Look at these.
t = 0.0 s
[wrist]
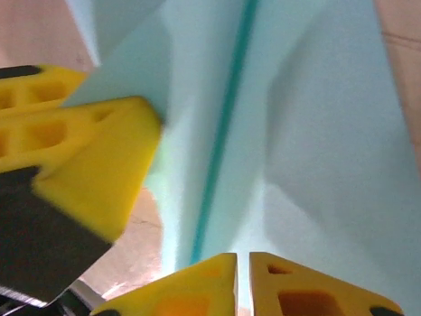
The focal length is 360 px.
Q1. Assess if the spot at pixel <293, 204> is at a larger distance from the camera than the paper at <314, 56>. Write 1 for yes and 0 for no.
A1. 1

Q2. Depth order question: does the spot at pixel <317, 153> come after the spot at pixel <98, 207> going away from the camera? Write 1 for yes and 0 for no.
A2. 0

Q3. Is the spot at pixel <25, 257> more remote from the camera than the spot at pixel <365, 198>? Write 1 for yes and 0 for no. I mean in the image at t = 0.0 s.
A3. 1

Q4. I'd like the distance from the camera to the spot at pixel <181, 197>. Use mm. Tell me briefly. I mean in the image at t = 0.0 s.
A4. About 124 millimeters.

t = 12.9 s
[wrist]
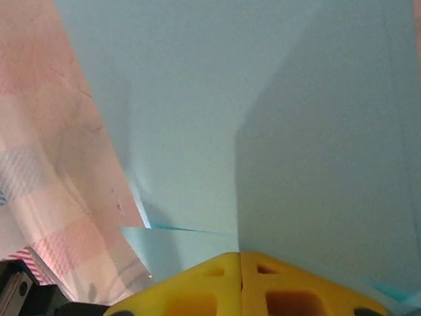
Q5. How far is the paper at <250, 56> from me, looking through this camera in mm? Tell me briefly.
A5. That's 64 millimeters.

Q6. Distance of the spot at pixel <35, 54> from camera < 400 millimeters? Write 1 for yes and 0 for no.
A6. 1

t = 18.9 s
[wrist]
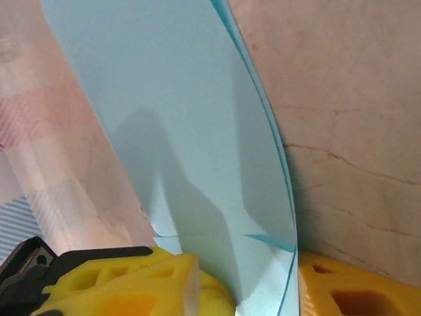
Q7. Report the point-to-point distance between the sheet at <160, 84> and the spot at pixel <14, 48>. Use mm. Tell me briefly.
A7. roughly 206 millimeters

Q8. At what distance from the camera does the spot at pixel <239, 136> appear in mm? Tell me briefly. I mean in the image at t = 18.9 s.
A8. Its depth is about 90 millimeters.

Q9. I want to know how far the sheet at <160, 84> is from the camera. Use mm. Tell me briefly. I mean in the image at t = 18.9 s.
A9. Close to 110 millimeters.

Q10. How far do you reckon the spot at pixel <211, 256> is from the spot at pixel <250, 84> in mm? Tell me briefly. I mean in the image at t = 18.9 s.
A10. My estimate is 70 millimeters.

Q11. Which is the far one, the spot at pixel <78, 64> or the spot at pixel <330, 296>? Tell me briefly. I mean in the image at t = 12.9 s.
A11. That's the spot at pixel <78, 64>.

